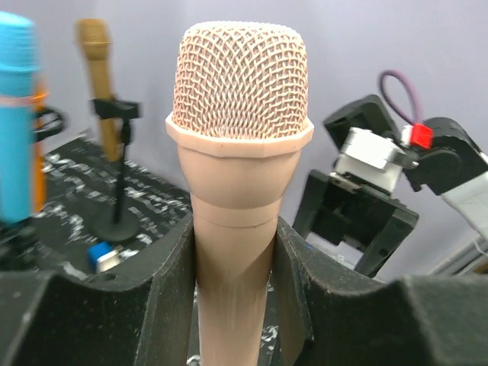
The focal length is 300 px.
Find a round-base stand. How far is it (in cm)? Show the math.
Position in the image: (119, 232)
Endpoints: (93, 220), (138, 231)
Size in the image = √((138 − 93)² + (231 − 220)²) = 46 px
Actual size ≈ 10.0 cm
Depth = focal length × actual size / size in the image = 300 × 10.0 / 46 = 65.2 cm
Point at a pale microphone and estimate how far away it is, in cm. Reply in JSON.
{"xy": [239, 126], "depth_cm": 9.1}
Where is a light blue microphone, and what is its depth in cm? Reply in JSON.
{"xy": [19, 64], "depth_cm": 24.7}
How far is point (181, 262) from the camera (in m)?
0.09
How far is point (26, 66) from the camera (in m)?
0.25
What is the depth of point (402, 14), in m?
0.49
